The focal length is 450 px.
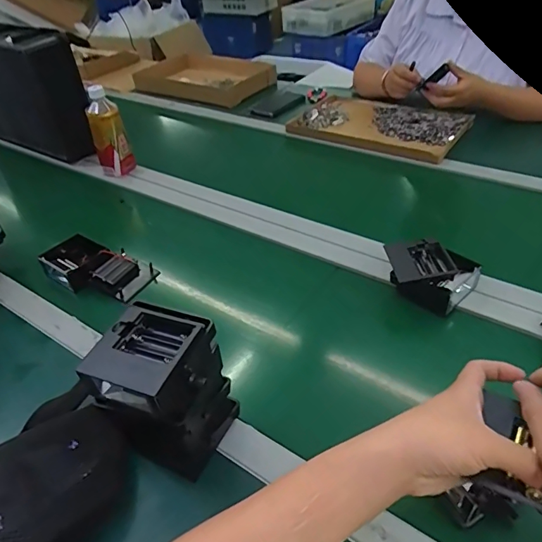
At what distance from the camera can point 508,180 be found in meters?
0.93

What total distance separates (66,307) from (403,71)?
0.92 metres

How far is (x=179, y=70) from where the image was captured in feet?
5.25

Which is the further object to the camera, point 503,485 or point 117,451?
point 117,451

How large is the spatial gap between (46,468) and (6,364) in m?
0.27

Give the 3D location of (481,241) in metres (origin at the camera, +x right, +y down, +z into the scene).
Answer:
(0.564, -0.079, 1.213)

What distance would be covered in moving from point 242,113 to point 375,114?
37.4cm

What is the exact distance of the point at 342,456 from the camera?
13.88 inches

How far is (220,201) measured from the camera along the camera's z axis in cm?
86.2

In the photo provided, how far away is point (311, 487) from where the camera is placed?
34.3cm

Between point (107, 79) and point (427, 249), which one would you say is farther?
point (107, 79)

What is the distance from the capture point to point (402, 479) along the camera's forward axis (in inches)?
13.34

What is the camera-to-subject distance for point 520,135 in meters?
1.16

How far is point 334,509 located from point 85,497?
0.801 feet

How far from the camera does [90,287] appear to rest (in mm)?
718

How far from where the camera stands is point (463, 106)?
1.06 meters

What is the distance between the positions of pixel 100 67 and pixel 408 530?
6.403 ft

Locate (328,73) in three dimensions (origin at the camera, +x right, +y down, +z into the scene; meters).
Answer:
(0.254, -0.873, 2.004)

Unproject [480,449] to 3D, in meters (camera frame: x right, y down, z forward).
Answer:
(0.154, 0.132, 0.334)

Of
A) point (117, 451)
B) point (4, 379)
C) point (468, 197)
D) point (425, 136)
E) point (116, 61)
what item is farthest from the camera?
point (116, 61)

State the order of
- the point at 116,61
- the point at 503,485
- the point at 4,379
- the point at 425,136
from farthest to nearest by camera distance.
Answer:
1. the point at 116,61
2. the point at 425,136
3. the point at 4,379
4. the point at 503,485

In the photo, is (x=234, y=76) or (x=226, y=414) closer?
(x=226, y=414)

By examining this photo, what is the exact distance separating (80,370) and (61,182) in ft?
2.85
